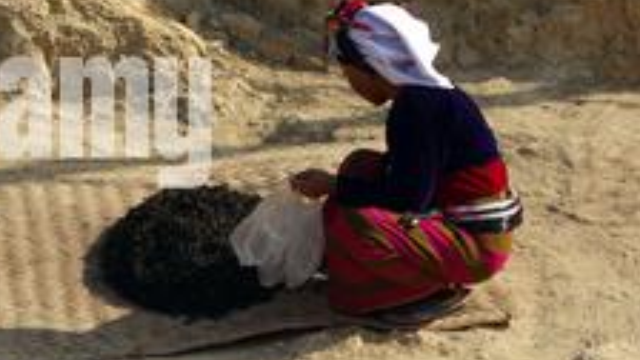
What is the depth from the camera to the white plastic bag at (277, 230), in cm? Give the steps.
Opposite edges: (284, 184), (284, 287)
Real size across the view ≈ 32.0 cm
Apparent size = 287 - 184 = 103 px
Focal length ≈ 1800 px
Depth = focal length × real size / apparent size = 1800 × 32.0 / 103 = 559.2 cm
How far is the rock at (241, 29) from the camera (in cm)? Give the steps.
Opposite edges: (219, 15), (261, 36)
Real size across the view ≈ 19.5 cm
Apparent size = √((261 - 219)² + (36 - 15)²) = 47 px
Depth = focal length × real size / apparent size = 1800 × 19.5 / 47 = 746.8 cm
